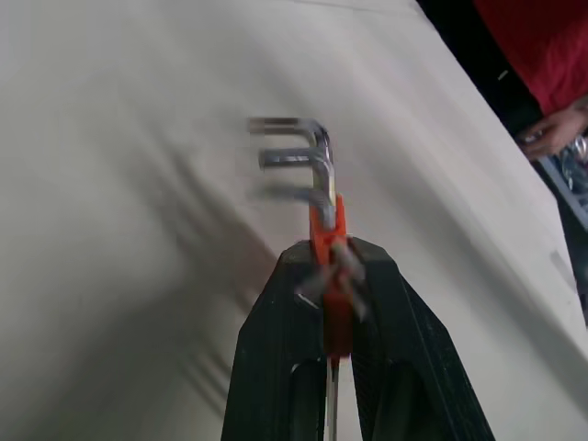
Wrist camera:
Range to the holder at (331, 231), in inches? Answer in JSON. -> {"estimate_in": 3.6}
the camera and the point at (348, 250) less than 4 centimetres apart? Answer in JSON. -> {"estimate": false}
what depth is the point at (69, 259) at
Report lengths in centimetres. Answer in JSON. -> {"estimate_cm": 8.1}
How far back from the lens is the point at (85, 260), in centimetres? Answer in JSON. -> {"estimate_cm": 8.3}
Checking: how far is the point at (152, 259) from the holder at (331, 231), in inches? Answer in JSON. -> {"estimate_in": 1.8}
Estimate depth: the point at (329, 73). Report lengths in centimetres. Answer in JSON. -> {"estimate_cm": 21.4}
